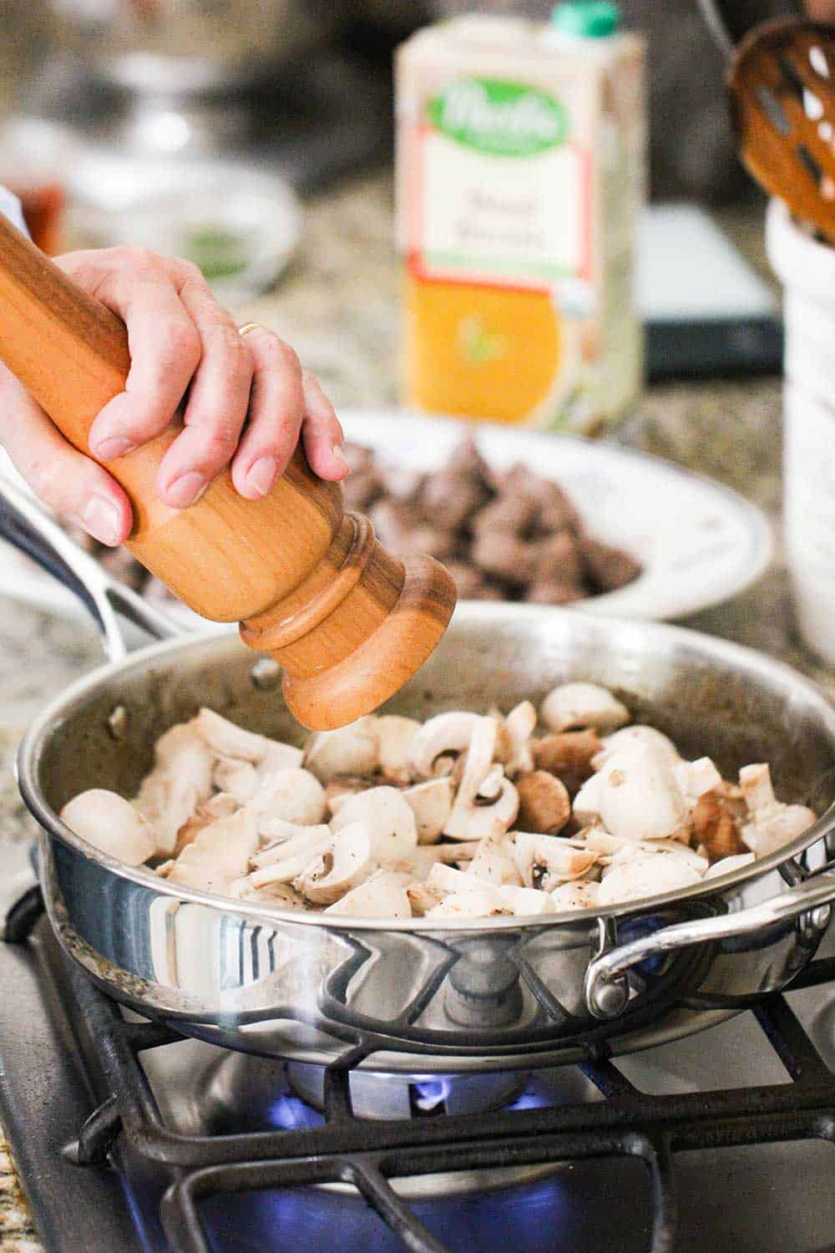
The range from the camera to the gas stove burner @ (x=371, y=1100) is 0.818 meters.
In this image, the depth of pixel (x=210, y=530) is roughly 0.735 meters.
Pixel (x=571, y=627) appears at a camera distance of 0.939 meters.
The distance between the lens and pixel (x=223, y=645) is 0.926 meters.
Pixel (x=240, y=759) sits 0.904 meters from the camera.
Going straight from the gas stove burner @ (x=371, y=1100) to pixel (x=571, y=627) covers 0.210 meters.
